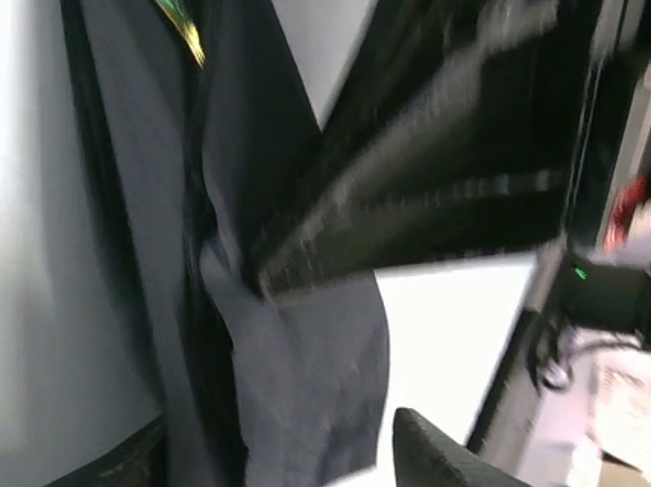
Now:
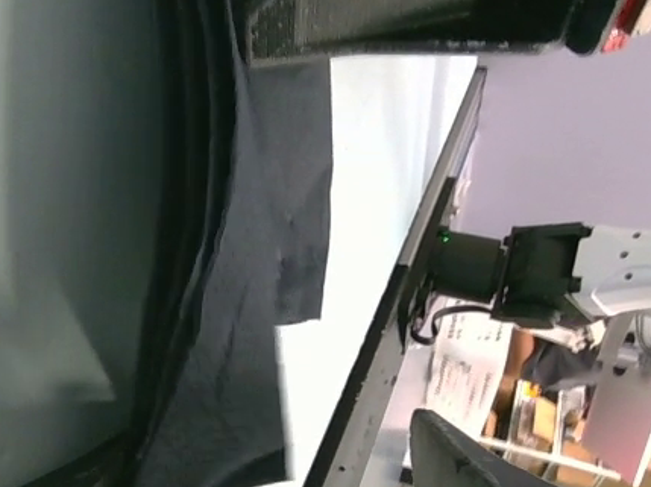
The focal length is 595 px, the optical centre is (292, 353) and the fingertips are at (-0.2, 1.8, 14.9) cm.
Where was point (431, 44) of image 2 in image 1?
[431, 260]
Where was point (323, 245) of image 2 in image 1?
[380, 395]
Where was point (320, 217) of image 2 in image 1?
[375, 372]
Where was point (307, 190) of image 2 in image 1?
[357, 354]
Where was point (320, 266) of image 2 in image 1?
[375, 417]
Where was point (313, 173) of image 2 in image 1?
[361, 339]
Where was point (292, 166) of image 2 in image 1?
[336, 344]
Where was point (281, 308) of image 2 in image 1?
[326, 476]
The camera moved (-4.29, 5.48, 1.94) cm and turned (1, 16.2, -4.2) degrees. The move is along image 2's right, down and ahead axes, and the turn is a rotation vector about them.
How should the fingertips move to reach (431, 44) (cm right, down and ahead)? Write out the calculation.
Same point in image 1: (431, 260)
Lens distortion: small
Without the rotation = (431, 260) rotated by (-1, -16.2, 4.2) degrees = (266, 277)
Shift in y = 277 - 44 = 233 px
Pixels from centre = 277 - 353 = -76 px
Depth = (focal length * move down - pixels from centre * move ahead) / shift = (595 * 5.48 - (-76) * 1.94) / 233 = (3260.6 - (-147.44)) / 233 = 3408.04 / 233 = 14.6 cm
Right of the camera = (x - centre x) * depth / focal length = (431 - 292) * 14.6 / 595 = 3.4 cm
Down from the camera = (y - centre y) * depth / focal length = (44 - 353) * 14.6 / 595 = -7.6 cm
From the fingertips = (right, down, depth) - fingertips = (3.4, -7.6, 14.6) - (-0.2, 1.8, 14.9) = (3.6, -9.4, -0.3) cm
Between the fingers? no
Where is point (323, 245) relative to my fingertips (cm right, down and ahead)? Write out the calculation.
Same point in image 1: (380, 395)
Lens distortion: small
Without the rotation = (380, 395) rotated by (-1, -16.2, 4.2) degrees = (207, 406)
Shift in y = 406 - 245 = 161 px
Pixels from centre = 406 - 353 = 53 px
Depth = (focal length * move down - pixels from centre * move ahead) / shift = (595 * 5.48 - 53 * 1.94) / 161 = (3260.6 - 102.82) / 161 = 3157.78 / 161 = 19.6 cm
Right of the camera = (x - centre x) * depth / focal length = (323 - 292) * 19.6 / 595 = 1.0 cm
Down from the camera = (y - centre y) * depth / focal length = (245 - 353) * 19.6 / 595 = -3.6 cm
From the fingertips = (right, down, depth) - fingertips = (1.0, -3.6, 19.6) - (-0.2, 1.8, 14.9) = (1.2, -5.4, 4.7) cm
Between the fingers? no
